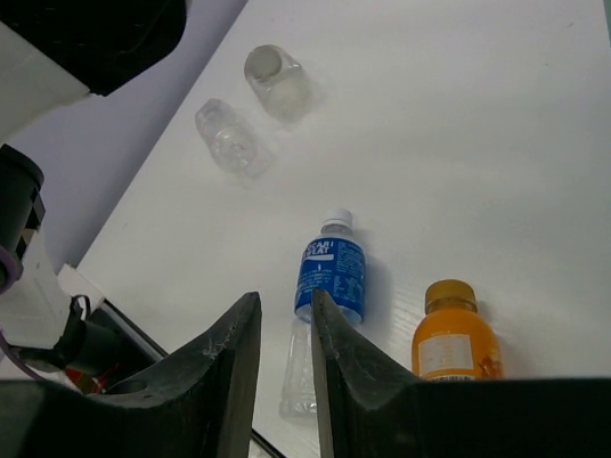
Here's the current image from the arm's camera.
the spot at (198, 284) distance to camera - 58.8 cm.
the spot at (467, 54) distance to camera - 50.4 cm.
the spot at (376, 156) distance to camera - 51.1 cm.
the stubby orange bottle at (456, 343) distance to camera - 30.5 cm.
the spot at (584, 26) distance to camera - 43.6 cm.
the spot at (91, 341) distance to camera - 55.4 cm.
